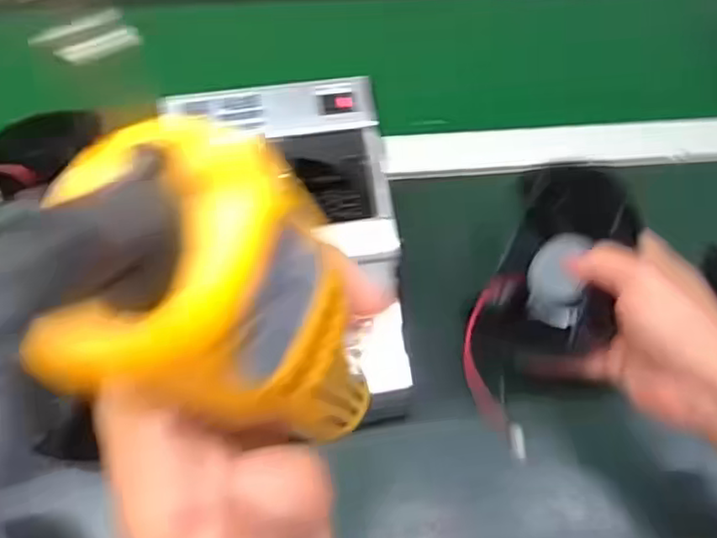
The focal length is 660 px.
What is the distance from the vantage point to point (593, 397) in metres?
0.473

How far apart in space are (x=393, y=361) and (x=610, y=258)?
140 mm

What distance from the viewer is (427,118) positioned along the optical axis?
3.462 ft

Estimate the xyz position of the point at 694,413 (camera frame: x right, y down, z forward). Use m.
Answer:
(0.180, 0.076, 0.343)

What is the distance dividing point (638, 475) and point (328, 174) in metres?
0.302

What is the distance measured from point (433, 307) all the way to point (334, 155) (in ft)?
0.603

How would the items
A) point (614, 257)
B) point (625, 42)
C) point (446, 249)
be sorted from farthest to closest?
point (625, 42), point (446, 249), point (614, 257)

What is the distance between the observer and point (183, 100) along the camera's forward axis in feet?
1.298

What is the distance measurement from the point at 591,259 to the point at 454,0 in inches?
28.35

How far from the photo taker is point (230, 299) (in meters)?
0.097

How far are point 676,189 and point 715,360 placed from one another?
41.8 cm

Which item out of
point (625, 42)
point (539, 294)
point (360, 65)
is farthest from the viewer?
point (360, 65)

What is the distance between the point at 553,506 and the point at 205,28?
0.875 metres

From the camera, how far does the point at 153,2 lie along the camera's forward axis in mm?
1015

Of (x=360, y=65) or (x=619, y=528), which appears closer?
(x=619, y=528)

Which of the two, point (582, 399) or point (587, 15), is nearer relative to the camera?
point (582, 399)

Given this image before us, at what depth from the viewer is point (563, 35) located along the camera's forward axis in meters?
0.883

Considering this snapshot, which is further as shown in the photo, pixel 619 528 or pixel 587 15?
pixel 587 15

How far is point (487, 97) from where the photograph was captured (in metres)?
0.996

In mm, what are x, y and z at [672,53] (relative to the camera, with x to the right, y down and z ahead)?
(389, -267, 763)

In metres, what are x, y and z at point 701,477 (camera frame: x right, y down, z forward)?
(0.228, 0.137, 0.430)

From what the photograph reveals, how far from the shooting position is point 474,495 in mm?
539

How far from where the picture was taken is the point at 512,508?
0.525 m
